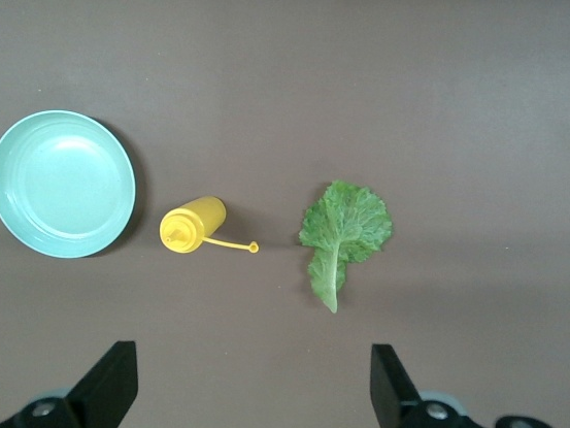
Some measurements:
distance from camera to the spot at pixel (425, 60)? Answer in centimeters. It's 52 cm away.
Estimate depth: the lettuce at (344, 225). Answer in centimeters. Close to 54 cm.
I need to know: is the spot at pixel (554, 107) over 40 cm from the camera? yes
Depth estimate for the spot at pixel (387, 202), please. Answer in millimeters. The camera is 550 mm from the spot at pixel (387, 202).
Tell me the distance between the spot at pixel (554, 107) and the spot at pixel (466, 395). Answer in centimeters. approx 43 cm
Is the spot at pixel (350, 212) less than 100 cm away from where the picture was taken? yes
